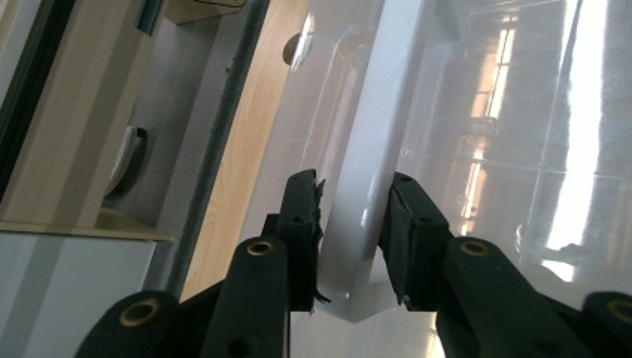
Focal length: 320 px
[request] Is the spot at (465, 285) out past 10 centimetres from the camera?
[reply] no
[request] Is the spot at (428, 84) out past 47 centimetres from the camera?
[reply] no
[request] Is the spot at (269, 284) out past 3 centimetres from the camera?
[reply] yes
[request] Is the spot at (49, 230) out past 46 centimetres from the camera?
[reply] yes
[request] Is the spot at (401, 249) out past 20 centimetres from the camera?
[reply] no
